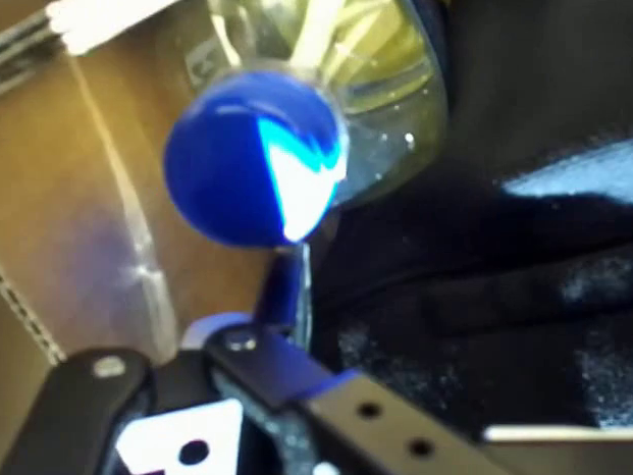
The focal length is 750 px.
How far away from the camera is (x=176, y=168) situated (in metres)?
0.133

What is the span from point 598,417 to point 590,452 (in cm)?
6.5

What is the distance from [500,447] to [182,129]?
0.074m

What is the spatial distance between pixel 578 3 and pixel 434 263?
0.071 metres

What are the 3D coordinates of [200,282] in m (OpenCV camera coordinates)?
(-0.025, 0.010, 0.166)

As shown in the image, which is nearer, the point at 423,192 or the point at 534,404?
the point at 534,404

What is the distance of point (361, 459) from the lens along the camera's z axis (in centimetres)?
8.5

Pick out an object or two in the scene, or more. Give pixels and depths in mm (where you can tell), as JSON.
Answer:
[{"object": "clear bottle", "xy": [371, 85]}, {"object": "blue cap", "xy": [254, 159], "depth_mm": 129}, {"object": "cardboard box", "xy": [13, 185], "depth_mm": 125}]

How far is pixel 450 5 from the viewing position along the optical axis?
0.218 metres

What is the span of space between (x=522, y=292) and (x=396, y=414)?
0.246 feet

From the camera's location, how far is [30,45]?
0.101 meters

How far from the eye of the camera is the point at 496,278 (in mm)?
162

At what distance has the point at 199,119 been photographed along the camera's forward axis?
128 millimetres

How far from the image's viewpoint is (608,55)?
15.9 cm

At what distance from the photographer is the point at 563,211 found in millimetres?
158

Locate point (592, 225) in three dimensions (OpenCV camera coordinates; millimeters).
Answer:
(59, -2, 155)

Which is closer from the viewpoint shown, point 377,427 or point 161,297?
point 377,427

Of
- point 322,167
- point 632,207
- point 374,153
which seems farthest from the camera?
point 374,153
